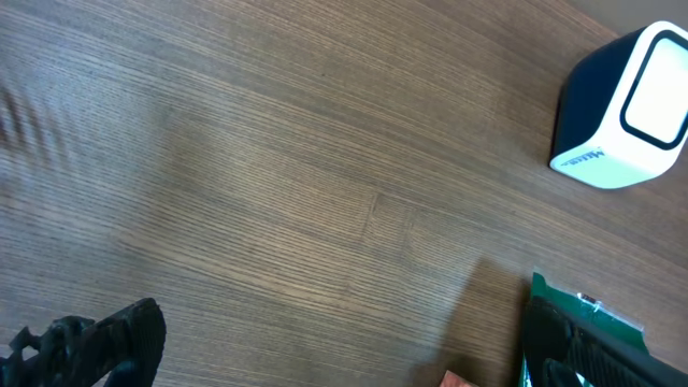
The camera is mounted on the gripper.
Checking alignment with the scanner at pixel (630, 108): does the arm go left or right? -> right
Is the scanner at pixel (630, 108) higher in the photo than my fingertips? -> yes
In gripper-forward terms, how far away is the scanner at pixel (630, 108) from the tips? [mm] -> about 215 mm
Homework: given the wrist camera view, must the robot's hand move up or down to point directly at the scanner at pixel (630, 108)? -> up
